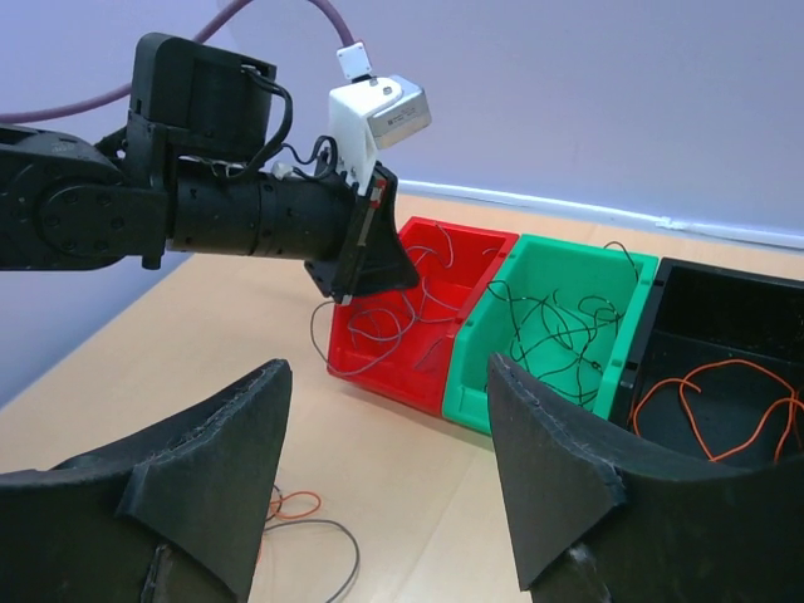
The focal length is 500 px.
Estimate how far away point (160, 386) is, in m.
0.529
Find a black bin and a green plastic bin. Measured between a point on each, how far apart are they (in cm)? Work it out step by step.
Black bin: at (707, 314), depth ≈ 40.9 cm
Green plastic bin: at (593, 288), depth ≈ 45.1 cm
Difference across the image ≈ 8.4 cm
Depth difference = 45.1 - 40.9 = 4.2 cm
Total distance = sqrt(difference across the image^2 + depth difference^2) = sqrt(8.4^2 + 4.2^2) = 9.4 cm
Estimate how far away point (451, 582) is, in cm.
33.2
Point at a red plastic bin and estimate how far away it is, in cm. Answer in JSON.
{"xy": [358, 332], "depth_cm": 46.6}
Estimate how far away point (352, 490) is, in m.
0.396
